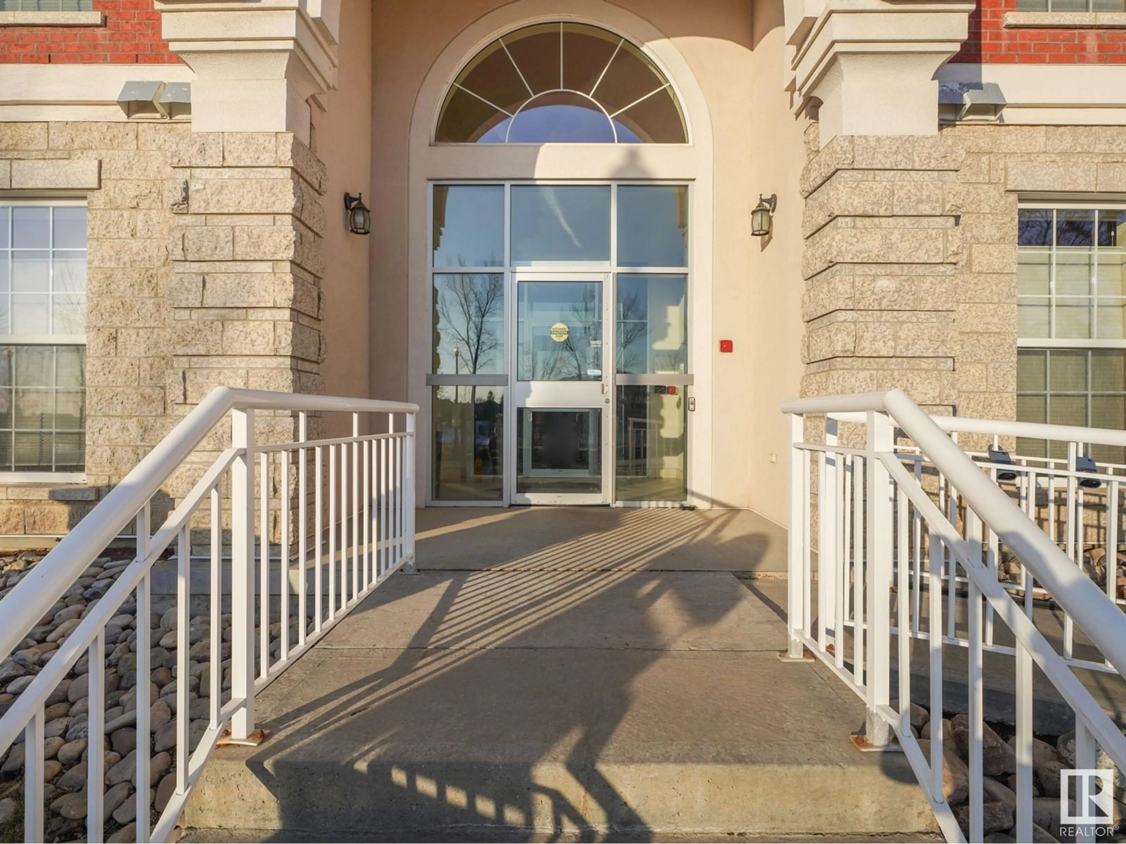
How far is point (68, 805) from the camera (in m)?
1.850
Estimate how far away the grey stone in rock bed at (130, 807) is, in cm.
179.7
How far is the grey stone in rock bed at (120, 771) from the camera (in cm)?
195.1
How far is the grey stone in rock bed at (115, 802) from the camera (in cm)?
185.6
